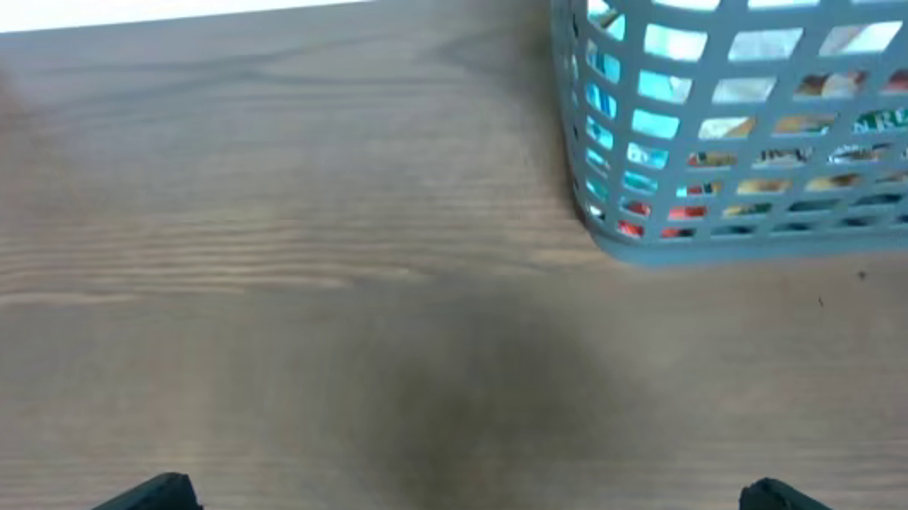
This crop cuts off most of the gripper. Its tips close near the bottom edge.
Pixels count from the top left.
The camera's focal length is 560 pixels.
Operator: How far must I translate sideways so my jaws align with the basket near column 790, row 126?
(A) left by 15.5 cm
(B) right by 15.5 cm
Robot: B
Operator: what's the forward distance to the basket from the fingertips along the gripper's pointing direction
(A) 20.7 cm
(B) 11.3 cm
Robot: A
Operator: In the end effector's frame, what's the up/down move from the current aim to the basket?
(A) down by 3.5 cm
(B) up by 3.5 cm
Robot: B
